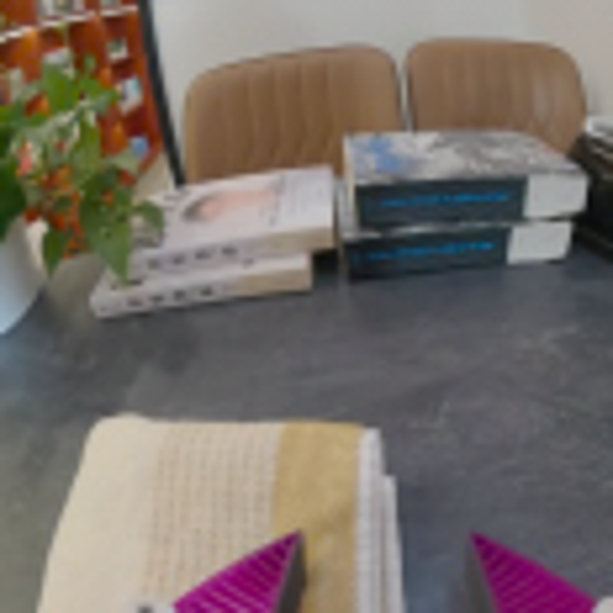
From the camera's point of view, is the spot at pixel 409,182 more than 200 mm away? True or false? True.
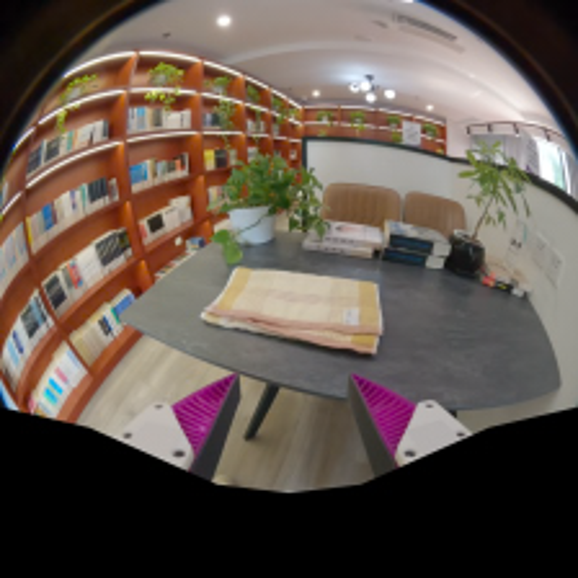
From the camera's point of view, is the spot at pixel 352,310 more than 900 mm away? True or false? False.
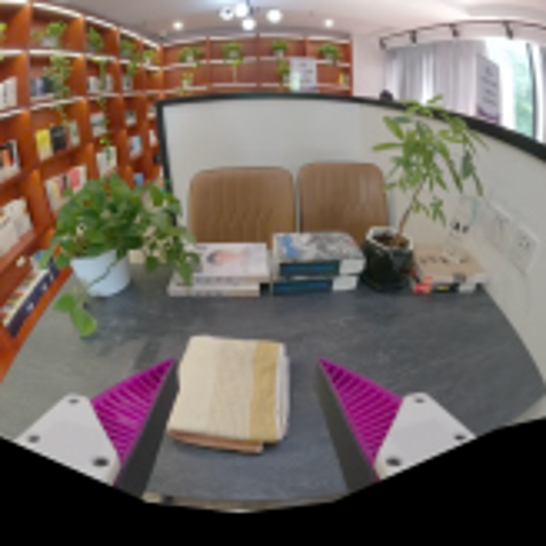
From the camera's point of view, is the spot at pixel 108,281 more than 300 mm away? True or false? True.
